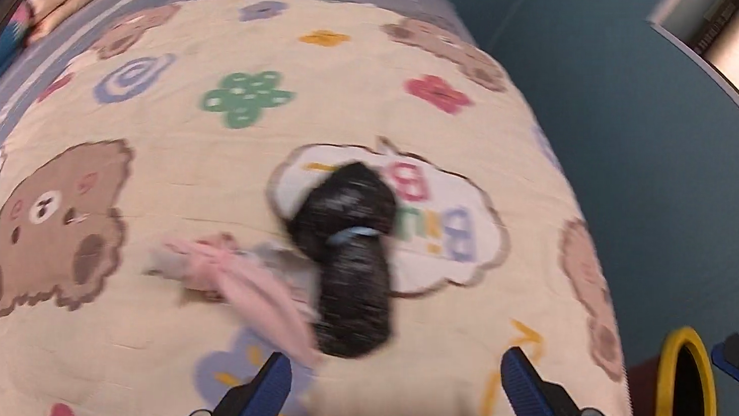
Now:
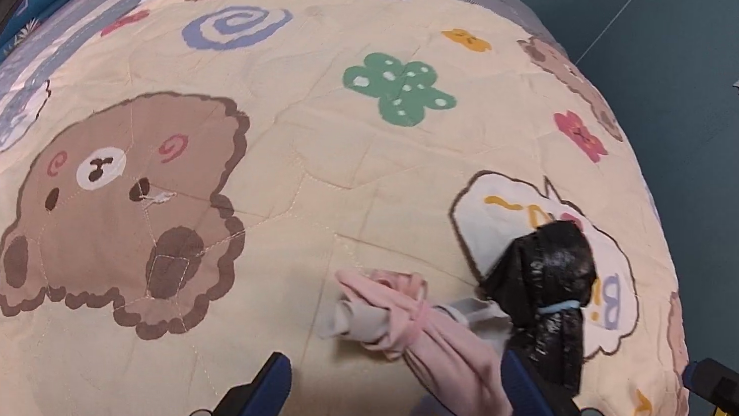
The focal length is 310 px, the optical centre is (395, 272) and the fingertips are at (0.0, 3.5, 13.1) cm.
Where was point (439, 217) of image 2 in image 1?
[258, 189]
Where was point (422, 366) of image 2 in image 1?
[227, 299]
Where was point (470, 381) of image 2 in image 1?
[264, 306]
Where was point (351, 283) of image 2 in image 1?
[172, 242]
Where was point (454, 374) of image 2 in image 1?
[249, 301]
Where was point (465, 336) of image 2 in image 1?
[256, 271]
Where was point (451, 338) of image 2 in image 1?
[244, 273]
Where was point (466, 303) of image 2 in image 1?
[264, 248]
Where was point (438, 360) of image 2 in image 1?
[235, 291]
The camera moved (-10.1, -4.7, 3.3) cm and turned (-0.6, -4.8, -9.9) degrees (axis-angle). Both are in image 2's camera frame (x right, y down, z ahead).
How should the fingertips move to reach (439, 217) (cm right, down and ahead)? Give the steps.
Match in image 1: (258, 189)
Lens distortion: too large to triangulate
Depth by eye ≈ 19.0 cm
Right of the camera = (x − centre x) × depth / focal length = (439 − 395) × 19.0 / 310 = 2.7 cm
Down from the camera = (y − centre y) × depth / focal length = (217 − 272) × 19.0 / 310 = -3.4 cm
From the fingertips = (right, down, depth) − fingertips = (2.7, -3.4, 19.0) − (0.0, 3.5, 13.1) = (2.7, -6.9, 5.9) cm
Is that point where the fingertips would close? no
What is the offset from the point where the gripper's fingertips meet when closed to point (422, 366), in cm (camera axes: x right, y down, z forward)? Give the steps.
Match in image 1: (227, 299)
Lens distortion: too large to triangulate
Depth by eye ≈ 14.2 cm
Right of the camera = (x − centre x) × depth / focal length = (422 − 395) × 14.2 / 310 = 1.2 cm
Down from the camera = (y − centre y) × depth / focal length = (366 − 272) × 14.2 / 310 = 4.3 cm
From the fingertips = (right, down, depth) − fingertips = (1.2, 4.3, 14.2) − (0.0, 3.5, 13.1) = (1.2, 0.8, 1.1) cm
Is that point where the fingertips would close? maybe
